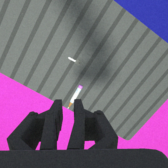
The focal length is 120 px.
pixel (64, 55) camera range: 39 centimetres
the marker @ (75, 95) camera range: 42 centimetres
the key @ (75, 61) camera range: 40 centimetres
pixel (140, 6) camera range: 120 centimetres
pixel (162, 57) camera range: 42 centimetres
pixel (133, 14) camera range: 121 centimetres
pixel (164, 72) depth from viewpoint: 44 centimetres
pixel (41, 65) depth estimate: 39 centimetres
